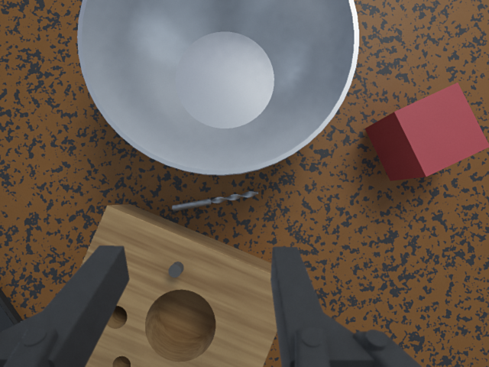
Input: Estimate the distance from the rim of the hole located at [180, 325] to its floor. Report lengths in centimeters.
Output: 3.3
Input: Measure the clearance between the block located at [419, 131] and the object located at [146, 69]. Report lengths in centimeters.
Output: 4.0
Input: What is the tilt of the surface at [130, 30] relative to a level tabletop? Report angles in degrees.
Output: 58
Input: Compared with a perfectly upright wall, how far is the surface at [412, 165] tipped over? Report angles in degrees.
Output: 0
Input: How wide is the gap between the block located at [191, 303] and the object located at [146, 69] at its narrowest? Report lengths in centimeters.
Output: 4.2
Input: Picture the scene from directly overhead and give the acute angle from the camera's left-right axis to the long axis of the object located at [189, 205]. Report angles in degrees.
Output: 10
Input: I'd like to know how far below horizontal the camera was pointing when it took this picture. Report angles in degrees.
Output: 87
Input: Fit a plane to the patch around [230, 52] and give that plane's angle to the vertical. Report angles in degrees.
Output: 90
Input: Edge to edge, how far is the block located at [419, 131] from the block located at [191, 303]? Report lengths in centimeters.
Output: 11.0
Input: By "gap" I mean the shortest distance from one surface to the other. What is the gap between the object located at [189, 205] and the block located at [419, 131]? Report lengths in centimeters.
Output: 10.1
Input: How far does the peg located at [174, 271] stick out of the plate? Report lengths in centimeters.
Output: 0.9
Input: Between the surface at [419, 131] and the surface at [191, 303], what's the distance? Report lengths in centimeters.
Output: 20.0
